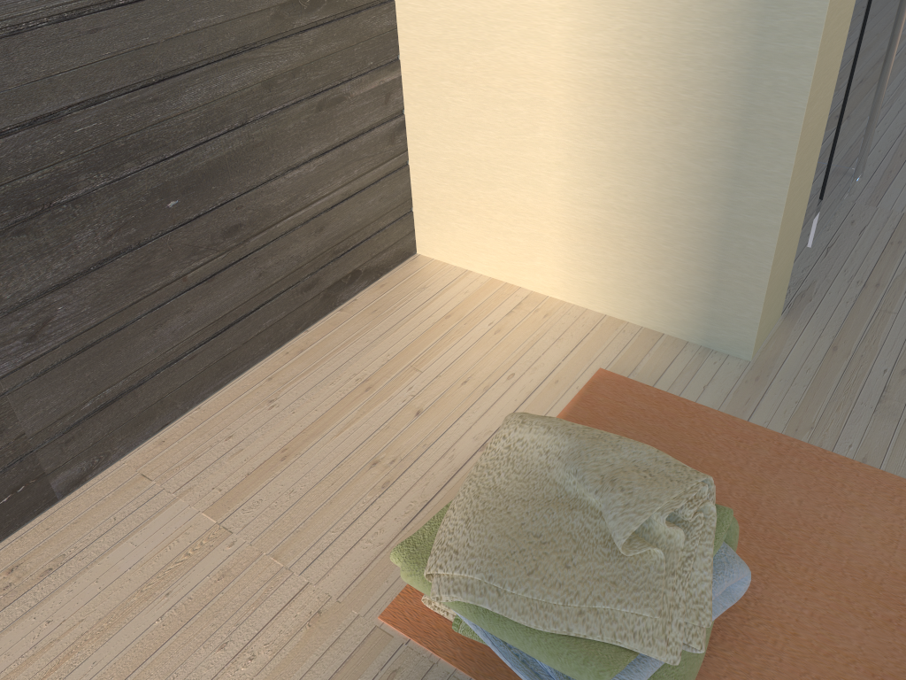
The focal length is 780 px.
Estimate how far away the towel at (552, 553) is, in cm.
110.9
